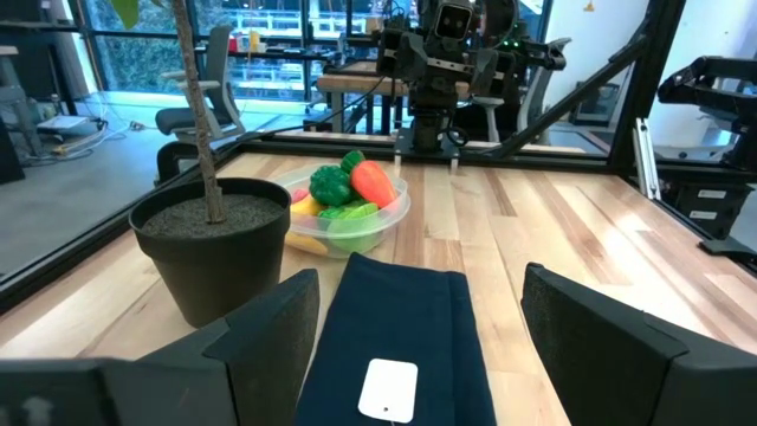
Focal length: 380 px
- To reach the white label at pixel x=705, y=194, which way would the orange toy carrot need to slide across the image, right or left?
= right
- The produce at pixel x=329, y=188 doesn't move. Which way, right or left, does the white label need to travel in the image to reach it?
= left
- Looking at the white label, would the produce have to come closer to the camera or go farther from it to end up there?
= farther
